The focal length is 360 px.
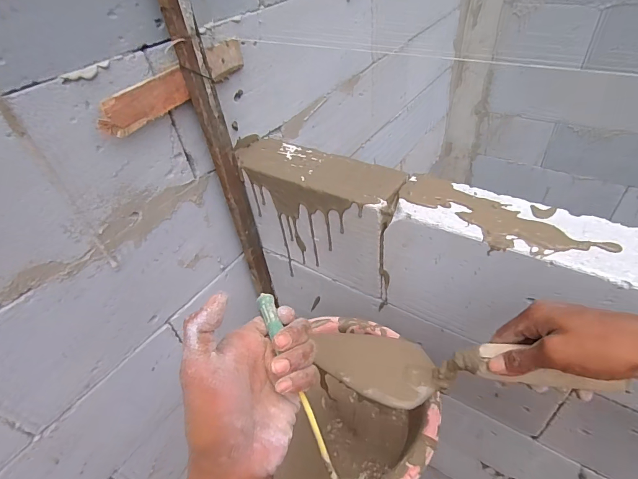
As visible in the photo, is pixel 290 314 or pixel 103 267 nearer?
pixel 290 314

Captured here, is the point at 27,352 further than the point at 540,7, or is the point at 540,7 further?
the point at 540,7

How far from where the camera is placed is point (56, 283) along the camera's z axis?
1.587 feet

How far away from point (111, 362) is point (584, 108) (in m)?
1.676

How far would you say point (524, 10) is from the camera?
50.22 inches

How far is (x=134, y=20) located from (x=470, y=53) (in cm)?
138.0

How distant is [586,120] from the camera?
4.444ft

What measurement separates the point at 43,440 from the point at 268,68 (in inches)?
27.01

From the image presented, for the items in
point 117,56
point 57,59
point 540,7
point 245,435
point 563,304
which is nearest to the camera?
point 245,435

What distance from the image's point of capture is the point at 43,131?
0.422 metres

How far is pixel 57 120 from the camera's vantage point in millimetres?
429

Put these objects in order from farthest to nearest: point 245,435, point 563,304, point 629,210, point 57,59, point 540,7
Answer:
point 629,210 → point 540,7 → point 57,59 → point 563,304 → point 245,435

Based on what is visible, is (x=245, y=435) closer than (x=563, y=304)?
Yes

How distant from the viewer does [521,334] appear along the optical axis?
0.333 meters

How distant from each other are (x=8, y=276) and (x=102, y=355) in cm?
19.5

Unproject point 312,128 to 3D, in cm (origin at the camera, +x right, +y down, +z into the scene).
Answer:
(-1.3, -24.9, 82.0)

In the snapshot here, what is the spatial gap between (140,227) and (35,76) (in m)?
0.223

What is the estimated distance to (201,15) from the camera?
1.735 ft

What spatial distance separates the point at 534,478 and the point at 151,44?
0.993 metres

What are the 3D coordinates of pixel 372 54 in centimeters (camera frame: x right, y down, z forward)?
(13.9, -47.5, 93.5)

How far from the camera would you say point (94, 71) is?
17.49 inches

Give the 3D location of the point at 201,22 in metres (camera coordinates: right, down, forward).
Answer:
(-0.168, -0.313, 0.530)

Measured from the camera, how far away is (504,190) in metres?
1.691
